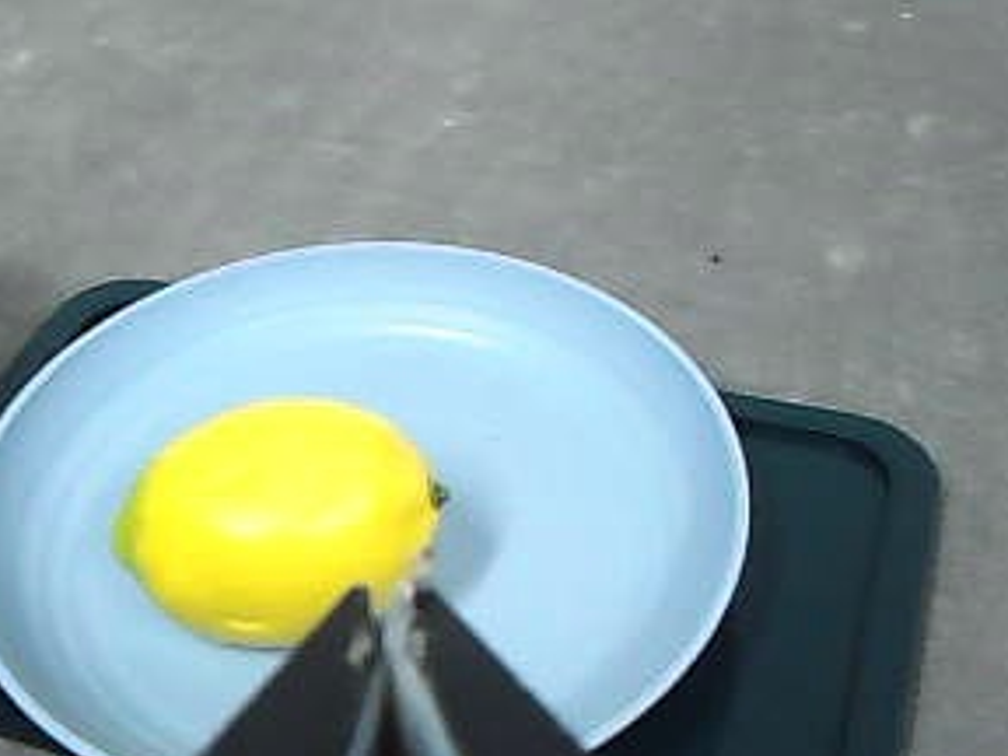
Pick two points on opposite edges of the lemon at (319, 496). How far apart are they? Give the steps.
Actual size ≈ 7.2 cm
Opposite edges: (145, 584), (417, 448)
Size in the image = sqrt((417 - 145)^2 + (584 - 448)^2) = 304 px
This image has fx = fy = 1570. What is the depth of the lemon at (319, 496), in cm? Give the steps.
Depth = focal length * actual size / size in the image = 1570 * 7.2 / 304 = 37.2 cm
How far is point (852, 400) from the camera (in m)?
0.46
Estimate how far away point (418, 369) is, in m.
0.46
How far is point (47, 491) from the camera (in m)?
0.42
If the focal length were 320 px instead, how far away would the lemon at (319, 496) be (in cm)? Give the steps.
Depth = focal length * actual size / size in the image = 320 * 7.2 / 304 = 7.6 cm
